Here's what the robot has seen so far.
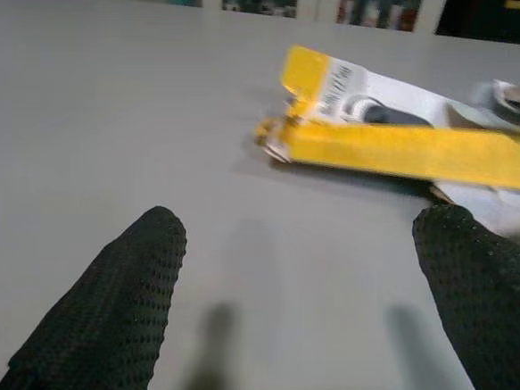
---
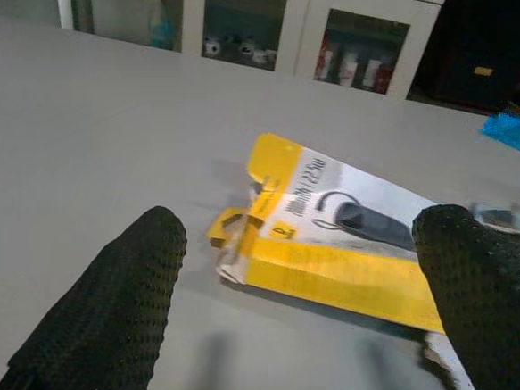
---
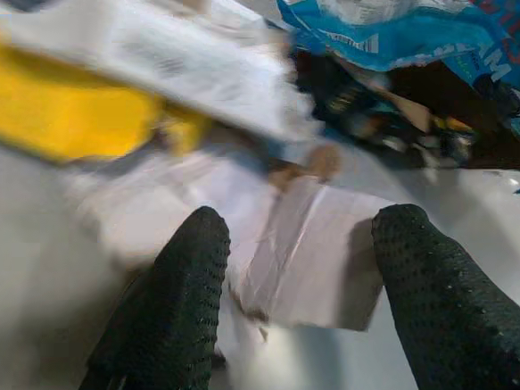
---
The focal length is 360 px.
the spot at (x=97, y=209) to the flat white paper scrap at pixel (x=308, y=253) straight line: 0.07 m
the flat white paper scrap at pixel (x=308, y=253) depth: 0.11 m
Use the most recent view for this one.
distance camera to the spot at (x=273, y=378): 0.12 m
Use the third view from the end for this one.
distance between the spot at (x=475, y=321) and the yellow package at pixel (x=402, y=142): 0.15 m
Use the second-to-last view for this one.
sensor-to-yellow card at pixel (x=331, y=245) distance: 0.21 m
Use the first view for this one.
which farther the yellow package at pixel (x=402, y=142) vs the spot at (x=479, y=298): the yellow package at pixel (x=402, y=142)
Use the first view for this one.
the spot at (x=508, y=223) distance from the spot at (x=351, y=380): 0.13 m
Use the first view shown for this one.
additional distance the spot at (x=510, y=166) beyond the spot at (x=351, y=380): 0.06 m
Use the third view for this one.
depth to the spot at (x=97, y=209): 0.12 m
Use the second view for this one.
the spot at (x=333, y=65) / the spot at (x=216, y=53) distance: 0.40 m
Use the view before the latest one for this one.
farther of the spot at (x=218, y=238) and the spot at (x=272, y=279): the spot at (x=218, y=238)
